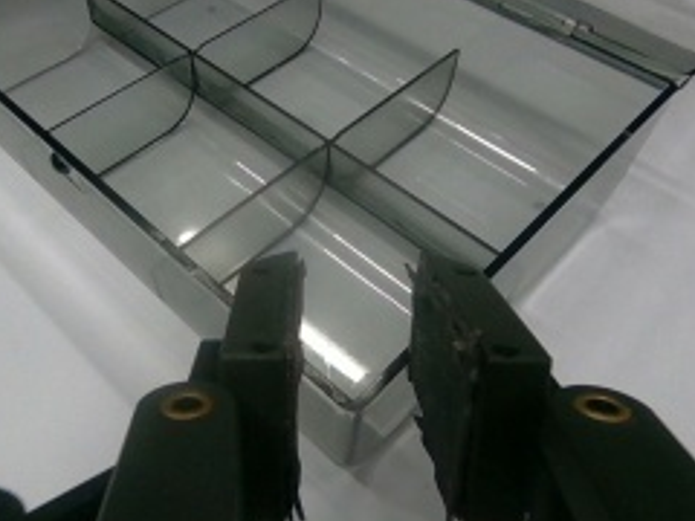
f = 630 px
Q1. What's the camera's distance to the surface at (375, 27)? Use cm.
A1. 21.9 cm

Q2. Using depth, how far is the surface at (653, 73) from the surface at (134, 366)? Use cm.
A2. 15.1 cm

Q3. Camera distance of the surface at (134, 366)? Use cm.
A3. 15.6 cm

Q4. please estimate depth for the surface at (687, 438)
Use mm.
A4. 155 mm

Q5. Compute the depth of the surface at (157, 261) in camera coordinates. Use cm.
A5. 13.4 cm

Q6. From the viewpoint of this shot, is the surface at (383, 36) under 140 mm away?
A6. No

